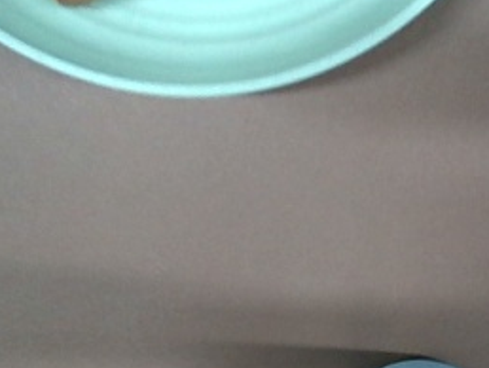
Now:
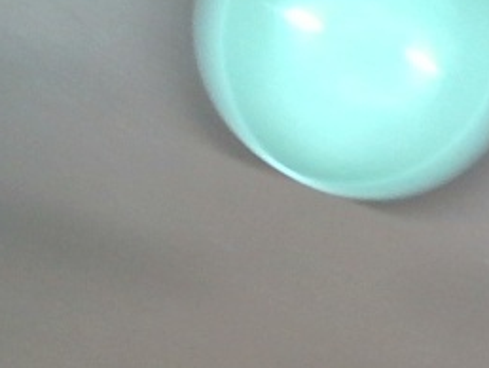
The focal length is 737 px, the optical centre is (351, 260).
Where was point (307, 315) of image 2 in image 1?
out of view
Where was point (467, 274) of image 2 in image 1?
out of view
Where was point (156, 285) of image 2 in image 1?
out of view
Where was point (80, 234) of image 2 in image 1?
out of view
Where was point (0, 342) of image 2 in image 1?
out of view
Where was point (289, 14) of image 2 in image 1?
out of view
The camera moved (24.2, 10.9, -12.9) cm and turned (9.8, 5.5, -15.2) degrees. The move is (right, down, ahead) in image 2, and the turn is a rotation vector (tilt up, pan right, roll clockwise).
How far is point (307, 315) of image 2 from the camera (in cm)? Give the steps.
In image 1: out of view, so can't triangulate
Depth ≈ 39.1 cm
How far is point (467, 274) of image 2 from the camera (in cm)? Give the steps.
In image 1: out of view, so can't triangulate
Depth ≈ 38.9 cm
